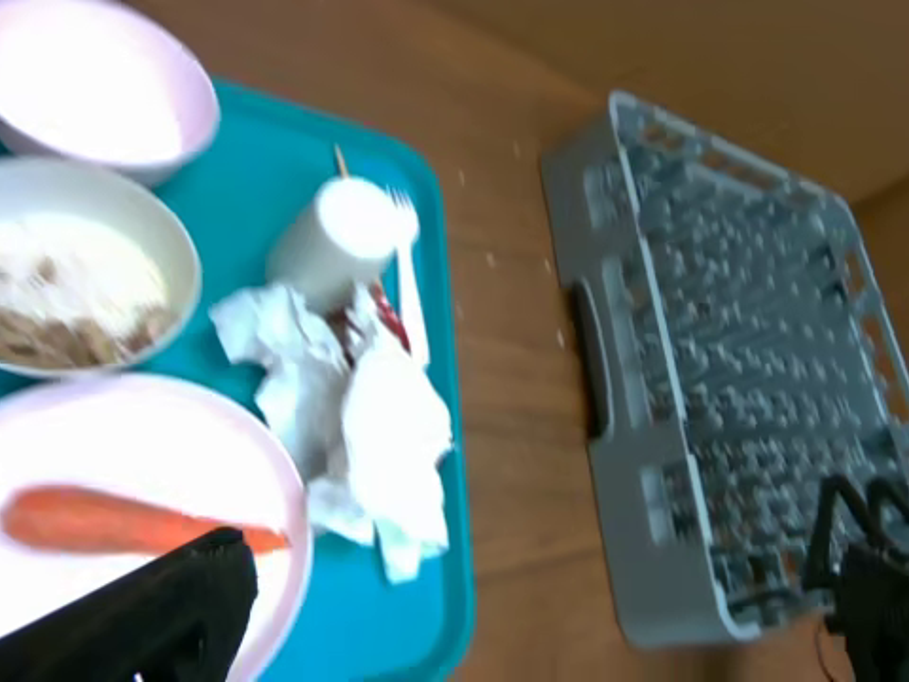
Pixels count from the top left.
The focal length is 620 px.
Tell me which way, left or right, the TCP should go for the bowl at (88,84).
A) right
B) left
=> B
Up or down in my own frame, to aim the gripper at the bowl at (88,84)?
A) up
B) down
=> A
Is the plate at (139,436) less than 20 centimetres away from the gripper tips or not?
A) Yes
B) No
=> B
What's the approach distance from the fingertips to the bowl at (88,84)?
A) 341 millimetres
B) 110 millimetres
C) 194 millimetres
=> A
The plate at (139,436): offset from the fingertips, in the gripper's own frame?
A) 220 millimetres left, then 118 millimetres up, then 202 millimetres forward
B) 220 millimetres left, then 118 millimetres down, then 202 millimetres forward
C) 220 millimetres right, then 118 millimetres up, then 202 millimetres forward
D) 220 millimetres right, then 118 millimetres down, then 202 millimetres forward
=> B
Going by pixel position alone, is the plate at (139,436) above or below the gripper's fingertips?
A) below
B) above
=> B
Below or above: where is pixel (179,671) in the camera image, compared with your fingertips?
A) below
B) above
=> A
